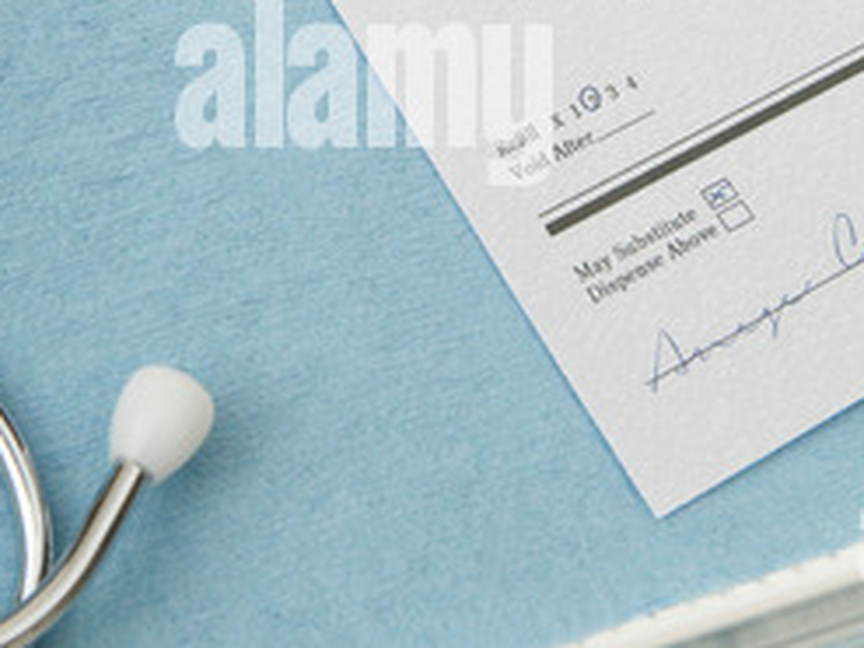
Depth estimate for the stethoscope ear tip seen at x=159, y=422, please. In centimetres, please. 33.9
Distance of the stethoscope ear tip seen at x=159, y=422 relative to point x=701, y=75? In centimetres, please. 10.3
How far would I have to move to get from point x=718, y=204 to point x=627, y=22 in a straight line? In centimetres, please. 3.3
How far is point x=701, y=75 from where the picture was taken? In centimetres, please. 37.3
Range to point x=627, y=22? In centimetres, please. 37.5
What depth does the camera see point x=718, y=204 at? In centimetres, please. 36.7
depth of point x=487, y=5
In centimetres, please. 37.3
